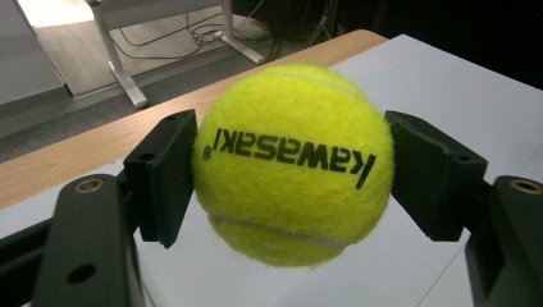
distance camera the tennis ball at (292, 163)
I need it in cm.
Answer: 8.1
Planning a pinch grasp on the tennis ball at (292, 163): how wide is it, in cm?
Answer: 6.7
